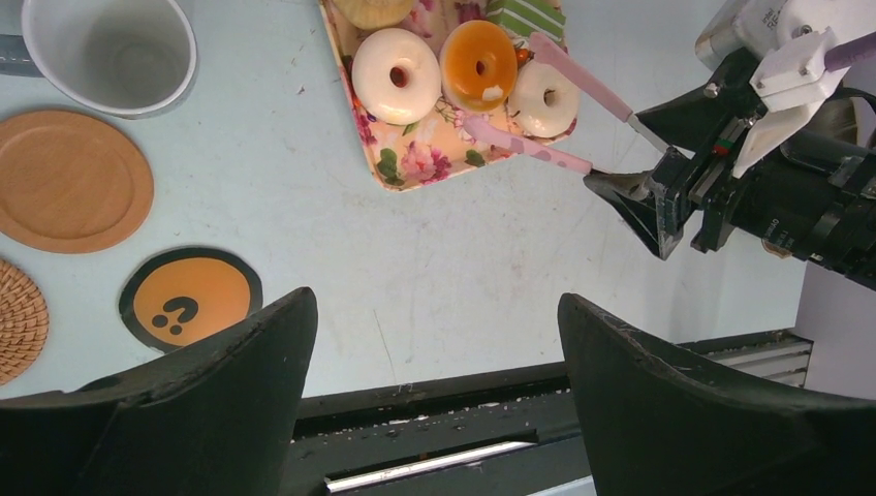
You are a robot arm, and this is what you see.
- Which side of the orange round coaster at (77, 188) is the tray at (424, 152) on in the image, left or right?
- right
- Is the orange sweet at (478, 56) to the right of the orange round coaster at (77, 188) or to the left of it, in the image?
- right
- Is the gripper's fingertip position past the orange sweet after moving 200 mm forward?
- no
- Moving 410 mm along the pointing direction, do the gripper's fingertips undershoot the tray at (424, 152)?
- no
